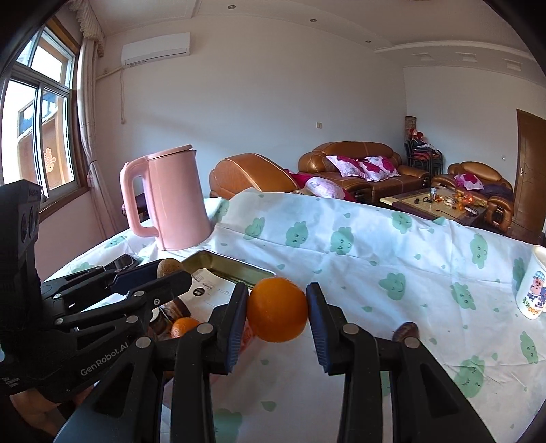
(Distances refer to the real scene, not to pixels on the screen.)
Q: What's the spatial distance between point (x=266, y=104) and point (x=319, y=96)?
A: 85 centimetres
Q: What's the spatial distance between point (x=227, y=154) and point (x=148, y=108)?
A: 112 centimetres
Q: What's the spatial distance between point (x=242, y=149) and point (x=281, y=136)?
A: 55 centimetres
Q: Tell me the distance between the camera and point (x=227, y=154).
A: 230 centimetres
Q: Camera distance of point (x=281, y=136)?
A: 250 centimetres
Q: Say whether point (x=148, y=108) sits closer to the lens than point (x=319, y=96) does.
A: yes
